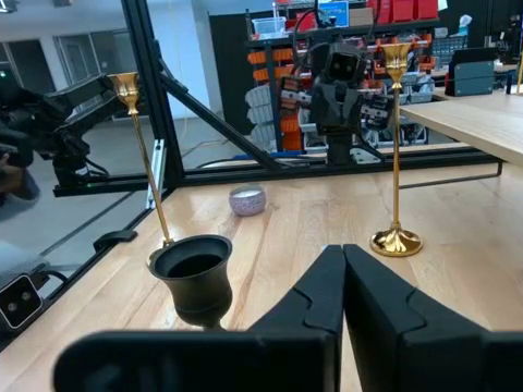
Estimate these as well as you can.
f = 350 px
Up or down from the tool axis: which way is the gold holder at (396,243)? Down
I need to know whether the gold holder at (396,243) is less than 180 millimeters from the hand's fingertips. No
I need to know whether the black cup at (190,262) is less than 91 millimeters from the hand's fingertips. Yes
